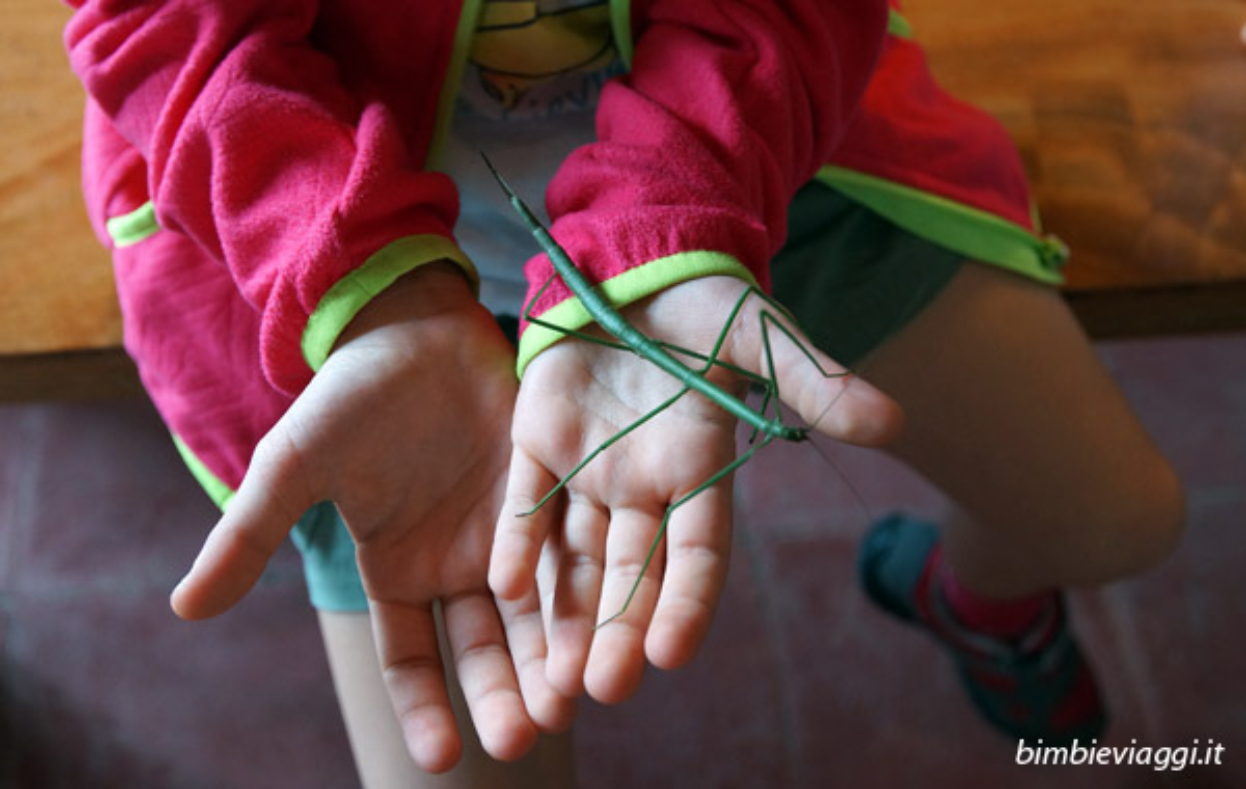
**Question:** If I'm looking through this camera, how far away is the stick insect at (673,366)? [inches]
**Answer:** Approximately 19.5 in.

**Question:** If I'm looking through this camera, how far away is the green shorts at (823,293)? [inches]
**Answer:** Approximately 23.6 in.

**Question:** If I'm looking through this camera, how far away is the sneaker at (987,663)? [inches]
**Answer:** Approximately 29.9 in.

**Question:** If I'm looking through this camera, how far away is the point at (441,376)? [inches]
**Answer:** Approximately 20.8 in.

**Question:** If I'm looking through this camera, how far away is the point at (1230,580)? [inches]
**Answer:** Approximately 32.6 in.

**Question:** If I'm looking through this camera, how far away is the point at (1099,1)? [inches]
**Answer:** Approximately 27.4 in.

